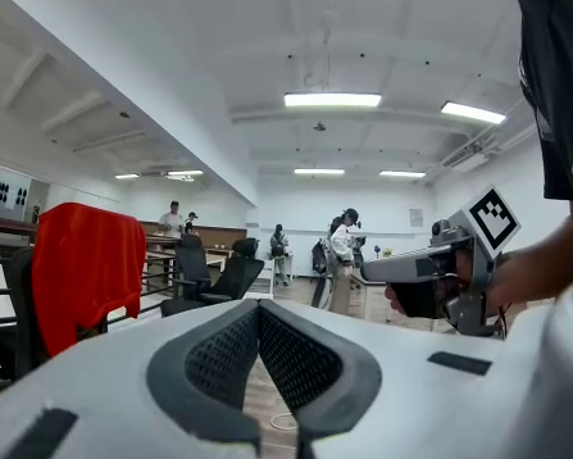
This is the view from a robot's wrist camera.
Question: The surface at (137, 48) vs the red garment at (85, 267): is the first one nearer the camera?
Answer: no

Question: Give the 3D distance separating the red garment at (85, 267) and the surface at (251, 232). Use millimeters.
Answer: about 5677 millimeters

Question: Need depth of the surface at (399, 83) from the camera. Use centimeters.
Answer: about 256.2 centimeters

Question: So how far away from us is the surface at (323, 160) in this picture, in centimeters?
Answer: about 511.9 centimeters

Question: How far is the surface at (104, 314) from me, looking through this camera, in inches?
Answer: about 16.7 inches

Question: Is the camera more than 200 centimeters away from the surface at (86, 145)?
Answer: yes

